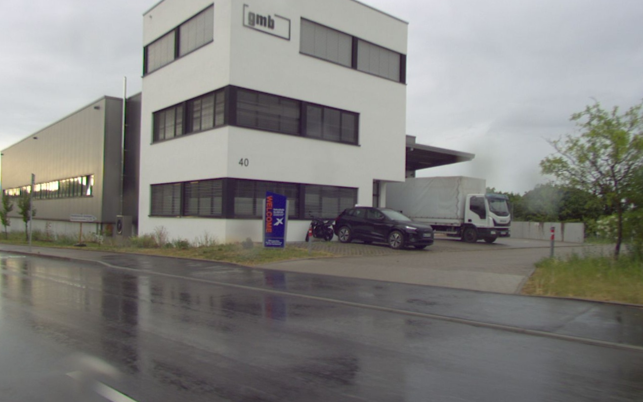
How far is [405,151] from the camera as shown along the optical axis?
2743 centimetres

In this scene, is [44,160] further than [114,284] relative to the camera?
Yes

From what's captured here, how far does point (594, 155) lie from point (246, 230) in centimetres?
1307

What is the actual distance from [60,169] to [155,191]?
15.2 meters

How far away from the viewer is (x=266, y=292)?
17.1 meters

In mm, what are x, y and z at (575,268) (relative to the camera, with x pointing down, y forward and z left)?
(1371, 10596, -5297)

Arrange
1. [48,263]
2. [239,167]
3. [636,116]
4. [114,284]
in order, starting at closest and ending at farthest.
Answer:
[636,116], [48,263], [239,167], [114,284]

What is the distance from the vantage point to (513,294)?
9054 mm

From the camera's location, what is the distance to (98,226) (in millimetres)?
29620

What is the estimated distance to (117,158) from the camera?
97.0 feet

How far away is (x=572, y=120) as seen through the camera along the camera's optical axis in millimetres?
11352

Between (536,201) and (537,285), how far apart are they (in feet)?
135

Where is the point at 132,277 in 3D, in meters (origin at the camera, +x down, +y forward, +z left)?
(1.89, 12.25, 4.79)

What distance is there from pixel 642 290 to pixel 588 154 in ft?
15.6

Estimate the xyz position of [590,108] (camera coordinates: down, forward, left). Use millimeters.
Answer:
(-2022, 11448, -6047)

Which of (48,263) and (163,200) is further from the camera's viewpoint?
(163,200)

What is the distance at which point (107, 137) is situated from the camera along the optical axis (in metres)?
29.2

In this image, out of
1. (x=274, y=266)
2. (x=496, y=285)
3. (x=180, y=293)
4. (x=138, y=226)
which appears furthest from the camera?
(x=138, y=226)

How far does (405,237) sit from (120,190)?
18.4 m

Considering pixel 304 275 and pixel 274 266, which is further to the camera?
pixel 274 266

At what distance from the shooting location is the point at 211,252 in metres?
17.2

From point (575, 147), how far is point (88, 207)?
2824 cm

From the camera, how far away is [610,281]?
31.3 feet
